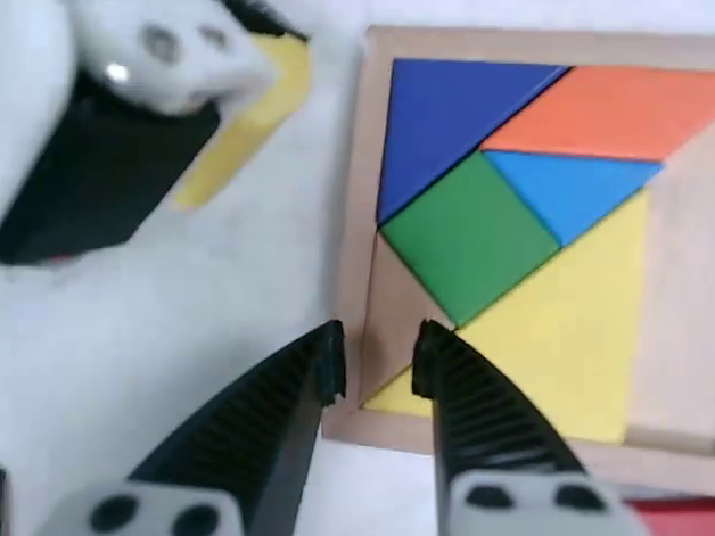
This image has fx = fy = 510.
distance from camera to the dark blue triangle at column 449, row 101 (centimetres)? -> Seen from the camera, the dark blue triangle at column 449, row 101 lies at a depth of 16.1 centimetres.
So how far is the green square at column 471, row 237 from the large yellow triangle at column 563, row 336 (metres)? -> A straight line from the green square at column 471, row 237 to the large yellow triangle at column 563, row 336 would be 0.041 metres long.
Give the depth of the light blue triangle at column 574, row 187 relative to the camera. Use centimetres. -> The camera is separated from the light blue triangle at column 574, row 187 by 15.5 centimetres.
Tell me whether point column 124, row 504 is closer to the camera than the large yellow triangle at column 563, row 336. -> yes
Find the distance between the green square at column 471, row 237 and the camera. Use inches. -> The range from the camera to the green square at column 471, row 237 is 6.2 inches.
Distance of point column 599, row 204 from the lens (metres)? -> Along the camera's viewing axis, point column 599, row 204 is 0.153 metres out.
